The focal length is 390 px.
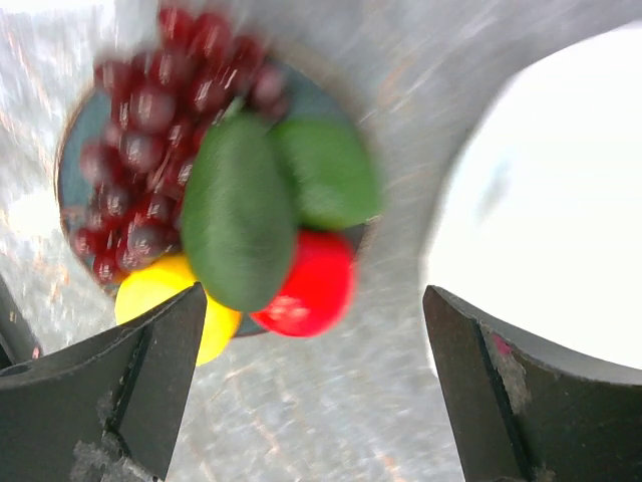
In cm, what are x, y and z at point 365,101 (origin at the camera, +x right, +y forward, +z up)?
(3.4, 28.3, 10.1)

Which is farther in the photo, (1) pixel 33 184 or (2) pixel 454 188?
(2) pixel 454 188

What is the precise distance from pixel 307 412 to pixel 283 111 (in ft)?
0.949

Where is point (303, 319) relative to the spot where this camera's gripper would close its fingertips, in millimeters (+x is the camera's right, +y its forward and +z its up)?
(-8, 93, -27)

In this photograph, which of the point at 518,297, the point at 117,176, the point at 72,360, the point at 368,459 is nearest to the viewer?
the point at 72,360

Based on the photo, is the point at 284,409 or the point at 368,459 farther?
the point at 368,459

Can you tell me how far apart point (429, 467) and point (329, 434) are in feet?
0.486

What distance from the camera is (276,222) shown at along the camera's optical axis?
0.186m

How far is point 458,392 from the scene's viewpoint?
4.44 inches

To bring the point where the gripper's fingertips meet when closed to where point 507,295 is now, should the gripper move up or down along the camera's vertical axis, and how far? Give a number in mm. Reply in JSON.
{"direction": "down", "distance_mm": 26}

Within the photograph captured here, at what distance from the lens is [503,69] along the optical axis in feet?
0.961

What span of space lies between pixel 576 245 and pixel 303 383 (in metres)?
0.268

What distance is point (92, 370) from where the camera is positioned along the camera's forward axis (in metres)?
0.075

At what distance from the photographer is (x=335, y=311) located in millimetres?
250

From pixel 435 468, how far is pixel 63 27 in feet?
1.794

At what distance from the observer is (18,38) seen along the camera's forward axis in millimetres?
230

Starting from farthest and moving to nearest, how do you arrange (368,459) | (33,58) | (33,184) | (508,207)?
(368,459) > (508,207) > (33,184) > (33,58)

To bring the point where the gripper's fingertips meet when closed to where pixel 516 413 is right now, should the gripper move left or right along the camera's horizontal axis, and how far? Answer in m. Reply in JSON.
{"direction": "right", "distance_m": 0.043}

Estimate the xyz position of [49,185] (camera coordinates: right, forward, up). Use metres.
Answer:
(-0.183, 0.264, 0.038)

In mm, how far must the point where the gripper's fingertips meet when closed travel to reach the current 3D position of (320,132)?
111

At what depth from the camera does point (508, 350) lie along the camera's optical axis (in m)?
0.084

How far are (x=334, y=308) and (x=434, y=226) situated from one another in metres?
0.135

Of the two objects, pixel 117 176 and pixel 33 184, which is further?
pixel 33 184

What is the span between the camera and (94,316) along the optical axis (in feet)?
1.007

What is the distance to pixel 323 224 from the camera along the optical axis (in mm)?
244

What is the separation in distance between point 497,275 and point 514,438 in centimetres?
27.7

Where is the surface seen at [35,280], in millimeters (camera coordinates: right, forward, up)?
(-210, 287, -29)
